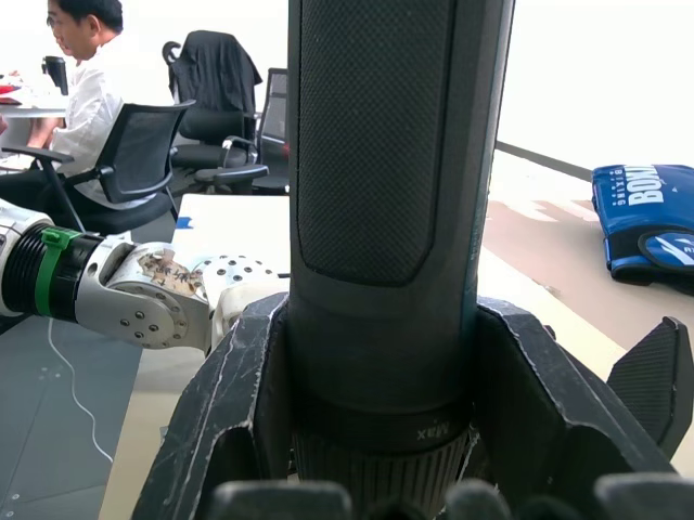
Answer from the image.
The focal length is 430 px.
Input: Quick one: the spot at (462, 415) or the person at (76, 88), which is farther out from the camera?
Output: the person at (76, 88)
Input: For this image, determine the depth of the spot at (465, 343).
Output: 2.9in
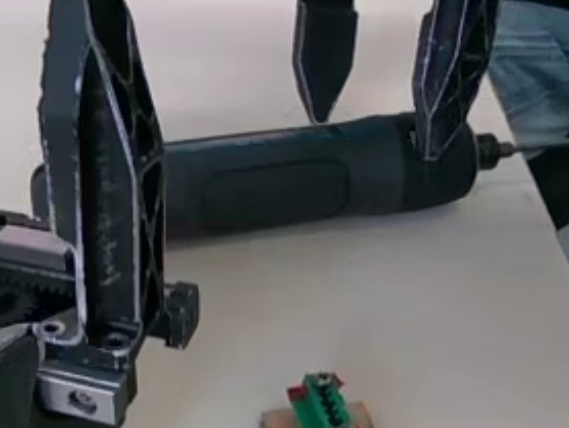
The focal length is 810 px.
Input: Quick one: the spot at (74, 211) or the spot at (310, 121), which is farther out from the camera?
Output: the spot at (310, 121)
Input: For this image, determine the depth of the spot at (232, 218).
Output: 11.9in
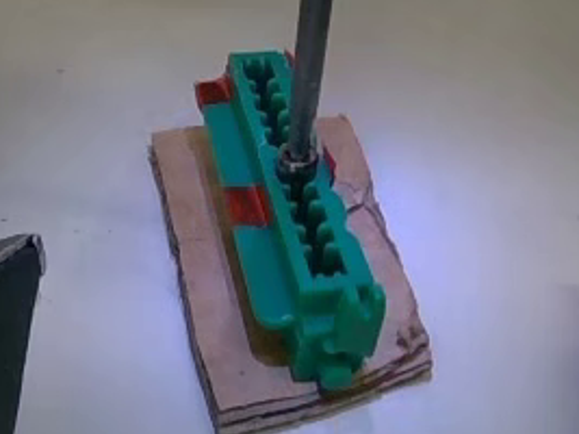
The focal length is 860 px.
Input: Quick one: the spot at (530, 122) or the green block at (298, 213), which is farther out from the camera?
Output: the spot at (530, 122)
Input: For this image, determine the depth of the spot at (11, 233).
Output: 4.6in
